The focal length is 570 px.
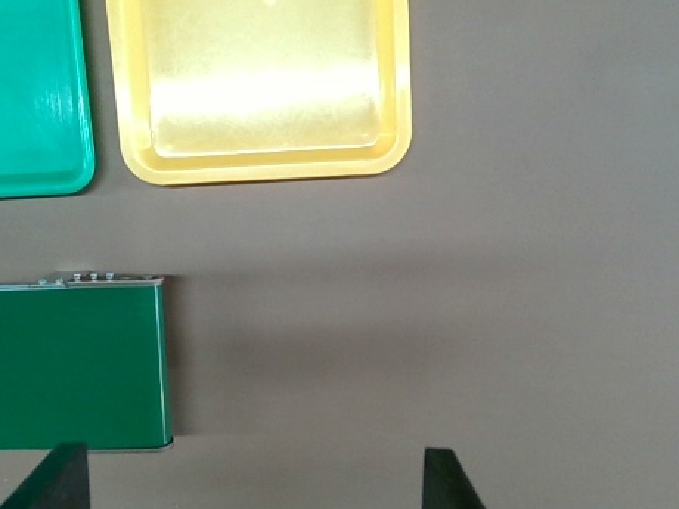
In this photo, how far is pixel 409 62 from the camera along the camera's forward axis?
514 mm

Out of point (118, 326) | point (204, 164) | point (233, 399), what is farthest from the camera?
point (233, 399)

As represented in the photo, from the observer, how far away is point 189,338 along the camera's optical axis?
0.559 m

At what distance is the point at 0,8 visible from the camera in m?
0.499

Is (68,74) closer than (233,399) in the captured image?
Yes

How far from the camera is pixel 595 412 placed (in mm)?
603

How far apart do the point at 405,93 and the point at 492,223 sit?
0.152 m

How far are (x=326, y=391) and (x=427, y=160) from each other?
0.819 feet

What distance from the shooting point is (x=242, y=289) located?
0.556 metres

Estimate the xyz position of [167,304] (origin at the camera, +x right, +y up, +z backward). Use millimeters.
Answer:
(-170, -49, -553)

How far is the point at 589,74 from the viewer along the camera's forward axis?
1.807 ft

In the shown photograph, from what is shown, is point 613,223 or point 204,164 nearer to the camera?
point 204,164

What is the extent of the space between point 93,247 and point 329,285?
0.233 meters

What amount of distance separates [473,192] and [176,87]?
29.8 cm

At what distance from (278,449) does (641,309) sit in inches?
15.44

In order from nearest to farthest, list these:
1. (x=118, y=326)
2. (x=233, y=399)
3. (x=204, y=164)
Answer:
(x=118, y=326) → (x=204, y=164) → (x=233, y=399)

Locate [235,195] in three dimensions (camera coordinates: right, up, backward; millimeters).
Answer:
(-100, 57, -542)

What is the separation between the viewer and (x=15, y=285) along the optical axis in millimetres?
492

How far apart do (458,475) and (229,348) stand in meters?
0.455

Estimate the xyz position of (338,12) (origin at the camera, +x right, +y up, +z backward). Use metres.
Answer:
(-0.001, 0.222, -0.524)

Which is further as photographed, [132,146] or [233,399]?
[233,399]

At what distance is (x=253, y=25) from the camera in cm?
52.0

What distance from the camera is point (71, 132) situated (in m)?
0.520
